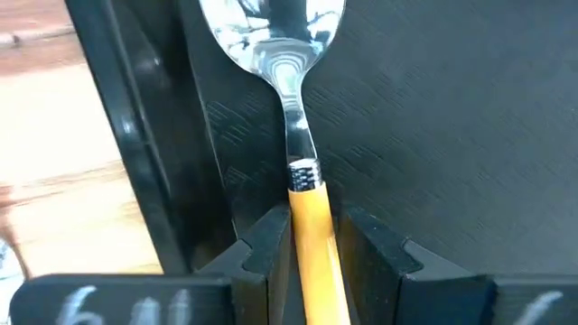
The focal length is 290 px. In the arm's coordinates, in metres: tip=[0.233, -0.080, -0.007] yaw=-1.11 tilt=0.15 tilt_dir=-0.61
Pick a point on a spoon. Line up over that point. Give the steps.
Spoon: pixel (287, 108)
Going straight down, the gripper lands at: (317, 215)
Error right in the image: about -0.011 m
Error up in the image: about 0.040 m
Image right, in the arm's axes = (cos(yaw), sin(yaw)) = (cos(-1.11), sin(-1.11)) = (0.445, -0.896)
Image up, in the arm's axes = (-sin(yaw), cos(yaw)) = (0.896, 0.445)
Move = error right * image right + error up * image up = -0.011 * (0.445, -0.896) + 0.040 * (0.896, 0.445) = (0.031, 0.028) m
Goal = tip + move = (0.233, -0.080) + (0.031, 0.028) = (0.264, -0.052) m
Distance to move = sqrt(0.031^2 + 0.028^2) = 0.042 m
Lined up before moving (within 0.02 m)? 0.042 >= 0.02, so no
